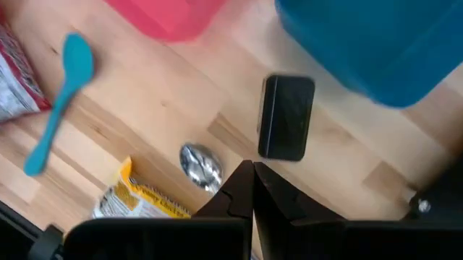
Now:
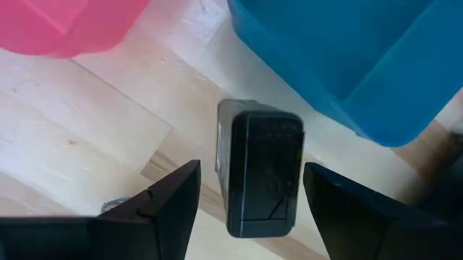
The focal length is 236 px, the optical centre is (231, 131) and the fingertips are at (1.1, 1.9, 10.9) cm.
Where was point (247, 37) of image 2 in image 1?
[290, 29]
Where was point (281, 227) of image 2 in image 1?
[294, 153]
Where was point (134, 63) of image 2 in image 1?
[207, 48]
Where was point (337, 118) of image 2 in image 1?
[358, 90]
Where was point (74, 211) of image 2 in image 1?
[162, 152]
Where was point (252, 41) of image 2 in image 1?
[292, 31]
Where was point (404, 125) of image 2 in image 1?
[411, 91]
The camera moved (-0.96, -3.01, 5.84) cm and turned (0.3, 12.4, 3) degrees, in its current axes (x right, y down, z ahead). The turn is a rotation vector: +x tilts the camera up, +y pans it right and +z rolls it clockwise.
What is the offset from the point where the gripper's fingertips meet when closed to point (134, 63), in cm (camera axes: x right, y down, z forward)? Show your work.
Same point in image 1: (207, 48)
Lens distortion: small
With the camera's turn undone = (207, 48) rotated by (-0.3, -12.4, -3) degrees = (149, 48)
Shift in x = 149 − 134 = 15 px
Pixels from centre = 149 − 231 = -82 px
Depth = (focal length × move right − pixels from centre × move ahead) / shift = (236 × (-0.96) − (-82) × 5.84) / 15 = (-226.56 − (-478.88)) / 15 = 252.32 / 15 = 16.8 cm
Right of the camera = (x − centre x) × depth / focal length = (134 − 231) × 16.8 / 236 = -6.9 cm
Down from the camera = (y − centre y) × depth / focal length = (63 − 131) × 16.8 / 236 = -4.8 cm
From the fingertips = (right, down, depth) − fingertips = (-6.9, -4.8, 16.8) − (1.1, 1.9, 10.9) = (-8.0, -6.7, 5.9) cm
Between the fingers? no
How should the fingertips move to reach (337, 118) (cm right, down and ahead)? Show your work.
Same point in image 1: (358, 90)
Lens distortion: small
With the camera's turn undone = (358, 90) rotated by (-0.3, -12.4, -3) degrees = (296, 90)
Shift in x = 296 − 337 = -41 px
Pixels from centre = 296 − 231 = 65 px
Depth = (focal length × move right − pixels from centre × move ahead) / shift = (236 × (-0.96) − 65 × 5.84) / (-41) = (-226.56 − 379.6) / (-41) = -606.16 / (-41) = 14.8 cm
Right of the camera = (x − centre x) × depth / focal length = (337 − 231) × 14.8 / 236 = 6.6 cm
Down from the camera = (y − centre y) × depth / focal length = (118 − 131) × 14.8 / 236 = -0.8 cm
From the fingertips = (right, down, depth) − fingertips = (6.6, -0.8, 14.8) − (1.1, 1.9, 10.9) = (5.5, -2.7, 3.9) cm
Between the fingers? no
